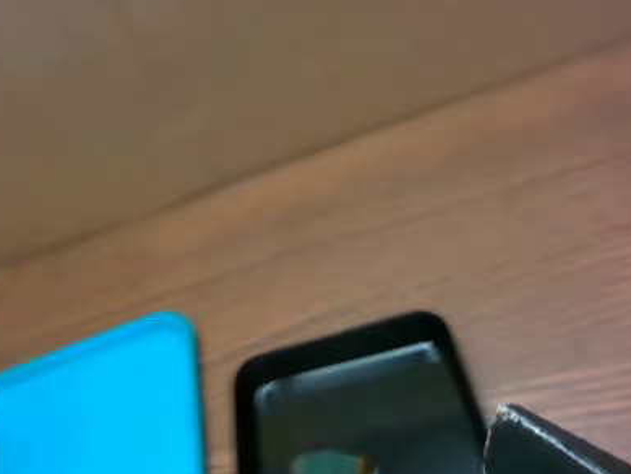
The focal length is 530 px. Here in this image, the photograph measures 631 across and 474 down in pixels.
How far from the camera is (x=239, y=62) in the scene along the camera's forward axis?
0.603m

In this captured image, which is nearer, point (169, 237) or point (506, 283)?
point (506, 283)

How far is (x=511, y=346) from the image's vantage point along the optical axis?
444 mm

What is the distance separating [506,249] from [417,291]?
8.8cm

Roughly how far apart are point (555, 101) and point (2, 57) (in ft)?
2.032

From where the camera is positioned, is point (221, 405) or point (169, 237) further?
point (169, 237)

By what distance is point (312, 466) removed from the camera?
1.278 feet

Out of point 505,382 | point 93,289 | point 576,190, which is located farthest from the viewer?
point 93,289

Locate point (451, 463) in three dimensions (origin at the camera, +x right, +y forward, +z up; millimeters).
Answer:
(95, 393, -161)

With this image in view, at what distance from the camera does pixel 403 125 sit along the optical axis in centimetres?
68.0

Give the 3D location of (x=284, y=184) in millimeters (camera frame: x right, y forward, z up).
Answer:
(-42, 680, 68)

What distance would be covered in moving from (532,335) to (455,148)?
0.250 meters

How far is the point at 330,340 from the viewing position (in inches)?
18.05

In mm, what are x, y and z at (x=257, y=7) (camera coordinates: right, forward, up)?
(-64, 564, 248)

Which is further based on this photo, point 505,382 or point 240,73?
point 240,73

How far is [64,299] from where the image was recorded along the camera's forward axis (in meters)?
0.667

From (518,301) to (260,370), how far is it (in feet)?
0.742

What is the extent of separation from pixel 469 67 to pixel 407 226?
225 millimetres

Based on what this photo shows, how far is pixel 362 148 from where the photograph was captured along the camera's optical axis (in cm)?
67.6

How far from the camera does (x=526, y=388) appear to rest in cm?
41.8

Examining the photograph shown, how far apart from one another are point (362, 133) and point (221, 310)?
11.70 inches

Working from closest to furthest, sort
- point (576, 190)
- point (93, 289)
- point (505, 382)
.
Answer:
1. point (505, 382)
2. point (576, 190)
3. point (93, 289)

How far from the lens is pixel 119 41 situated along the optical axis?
1.840ft
